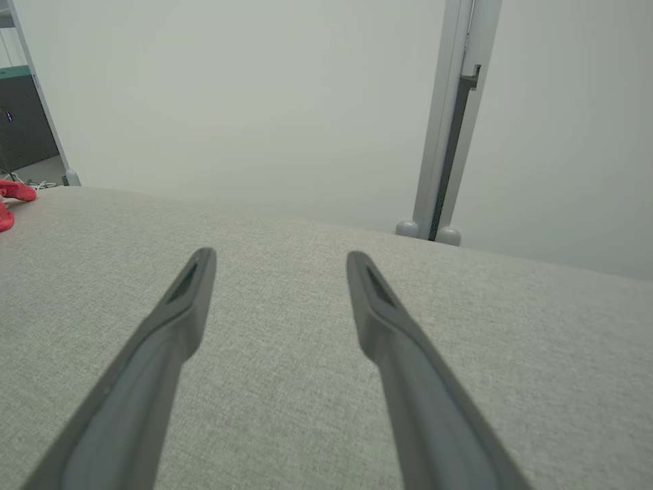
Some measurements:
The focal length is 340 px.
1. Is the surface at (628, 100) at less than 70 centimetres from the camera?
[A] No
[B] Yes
[B] Yes
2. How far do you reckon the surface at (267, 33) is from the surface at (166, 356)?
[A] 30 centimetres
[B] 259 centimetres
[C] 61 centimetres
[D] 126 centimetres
[C] 61 centimetres
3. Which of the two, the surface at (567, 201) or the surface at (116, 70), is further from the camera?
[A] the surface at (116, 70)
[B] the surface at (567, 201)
[A] the surface at (116, 70)
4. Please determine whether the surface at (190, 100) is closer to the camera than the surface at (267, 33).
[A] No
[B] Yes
[A] No
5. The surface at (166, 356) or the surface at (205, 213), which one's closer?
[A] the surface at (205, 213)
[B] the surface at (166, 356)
[B] the surface at (166, 356)
